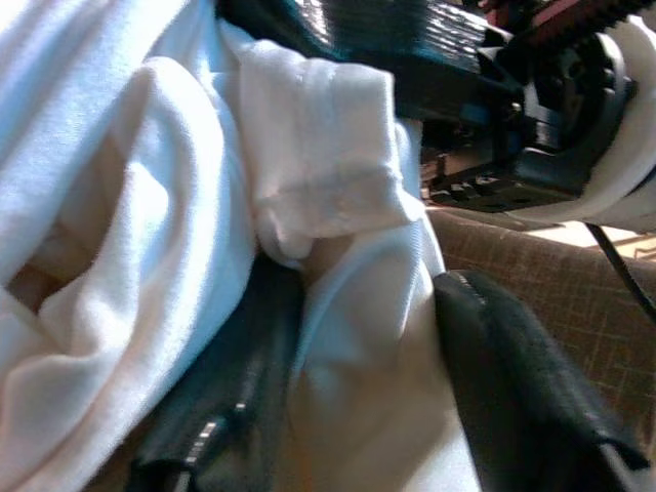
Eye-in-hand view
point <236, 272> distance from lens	7.2 centimeters
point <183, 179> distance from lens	6.1 centimeters
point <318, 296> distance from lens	8.7 centimeters
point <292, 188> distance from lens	7.0 centimeters
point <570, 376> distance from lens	6.0 centimeters
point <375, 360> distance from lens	8.8 centimeters
